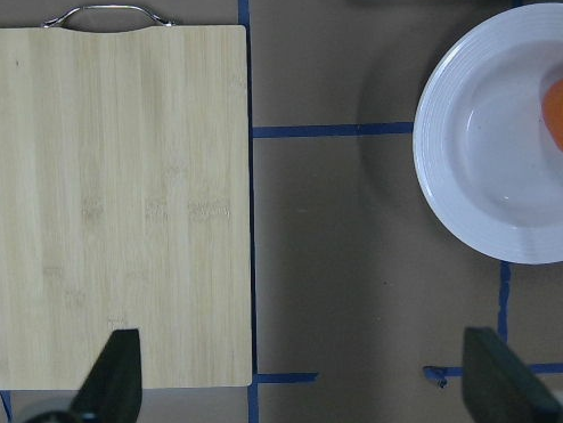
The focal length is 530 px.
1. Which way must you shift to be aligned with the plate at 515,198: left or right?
right
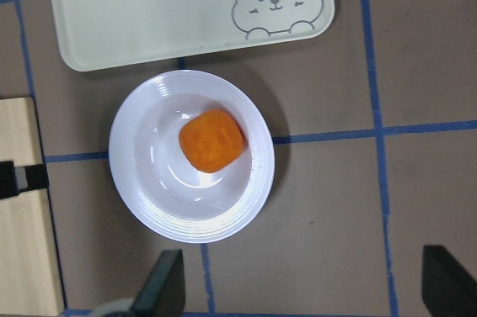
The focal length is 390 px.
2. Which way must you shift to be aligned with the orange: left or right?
left
